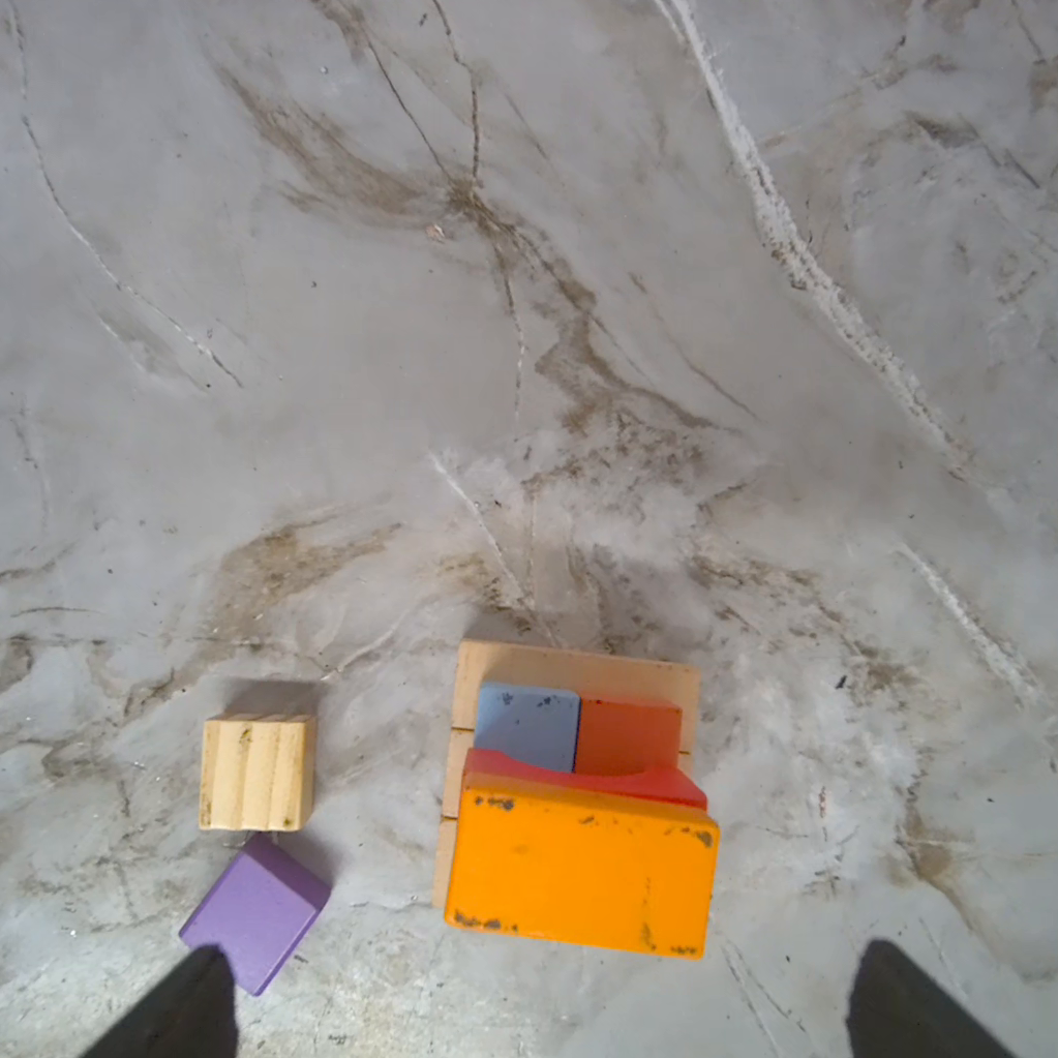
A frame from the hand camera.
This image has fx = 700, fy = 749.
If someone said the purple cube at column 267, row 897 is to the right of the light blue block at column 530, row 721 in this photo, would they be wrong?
yes

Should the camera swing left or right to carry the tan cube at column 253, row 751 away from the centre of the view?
right

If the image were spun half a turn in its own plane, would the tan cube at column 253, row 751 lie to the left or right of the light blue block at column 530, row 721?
right

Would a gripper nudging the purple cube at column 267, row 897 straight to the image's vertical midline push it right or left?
right

